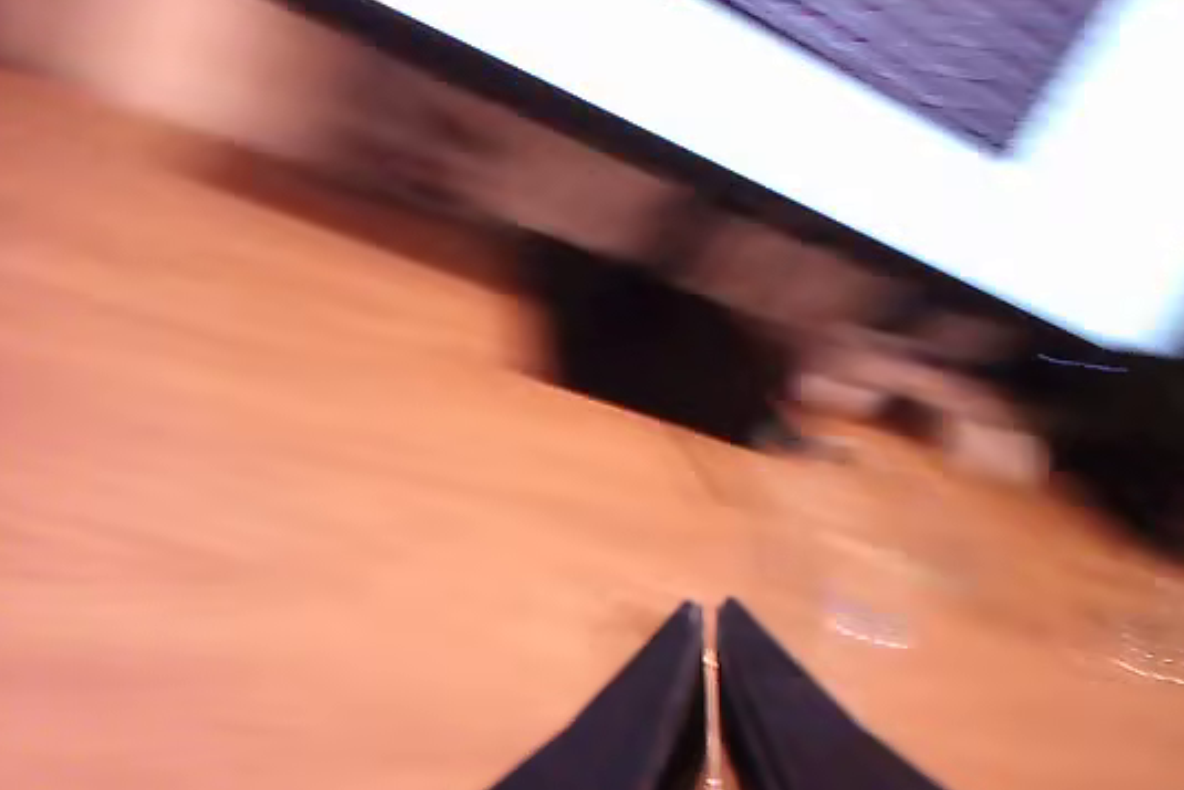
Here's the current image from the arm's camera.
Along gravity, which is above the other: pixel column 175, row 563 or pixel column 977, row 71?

pixel column 977, row 71

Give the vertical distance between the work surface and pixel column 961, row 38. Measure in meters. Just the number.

0.216

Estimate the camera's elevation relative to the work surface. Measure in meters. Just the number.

0.220

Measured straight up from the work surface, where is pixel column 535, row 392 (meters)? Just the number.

0.000

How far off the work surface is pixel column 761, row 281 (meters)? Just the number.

0.023

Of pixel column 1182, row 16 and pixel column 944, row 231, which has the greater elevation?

pixel column 1182, row 16

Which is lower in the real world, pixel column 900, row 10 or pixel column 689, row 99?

pixel column 689, row 99

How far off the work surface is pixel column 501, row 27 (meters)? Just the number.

0.125

